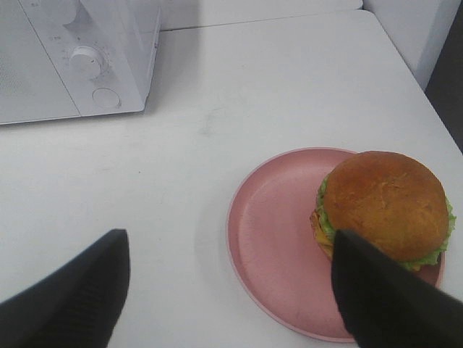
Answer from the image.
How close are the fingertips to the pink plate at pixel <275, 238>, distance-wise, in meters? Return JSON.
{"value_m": 0.270}
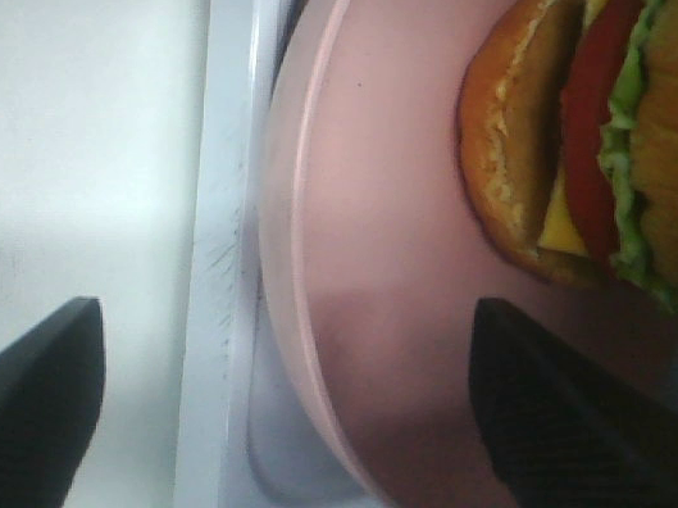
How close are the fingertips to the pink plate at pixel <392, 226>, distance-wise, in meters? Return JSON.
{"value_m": 0.091}
